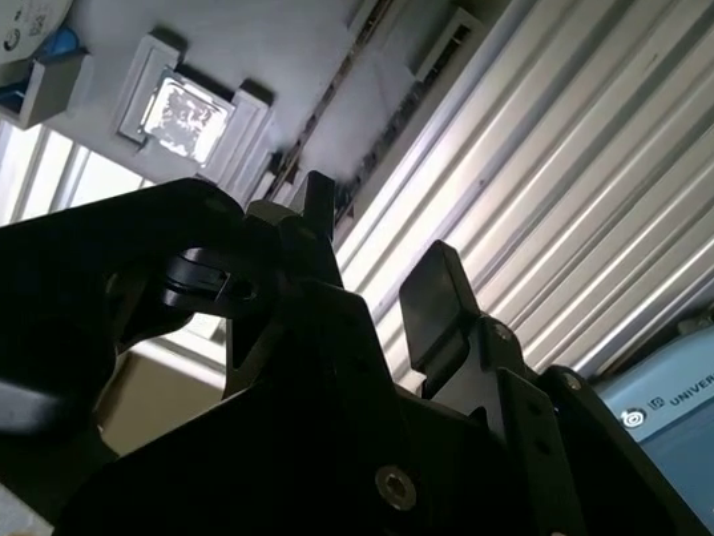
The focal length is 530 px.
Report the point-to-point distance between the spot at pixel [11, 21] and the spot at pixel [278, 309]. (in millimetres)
approximately 186 millimeters

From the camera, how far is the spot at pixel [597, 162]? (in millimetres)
approximately 286 millimeters

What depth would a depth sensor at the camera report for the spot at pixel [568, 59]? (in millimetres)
approximately 258 millimeters

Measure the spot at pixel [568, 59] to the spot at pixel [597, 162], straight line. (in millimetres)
approximately 61 millimeters

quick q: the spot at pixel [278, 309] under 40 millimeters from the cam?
no

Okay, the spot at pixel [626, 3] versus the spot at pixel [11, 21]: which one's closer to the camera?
the spot at pixel [11, 21]

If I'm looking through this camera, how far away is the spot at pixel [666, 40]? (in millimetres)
approximately 254 millimeters

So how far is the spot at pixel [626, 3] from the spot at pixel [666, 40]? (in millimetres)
approximately 29 millimeters

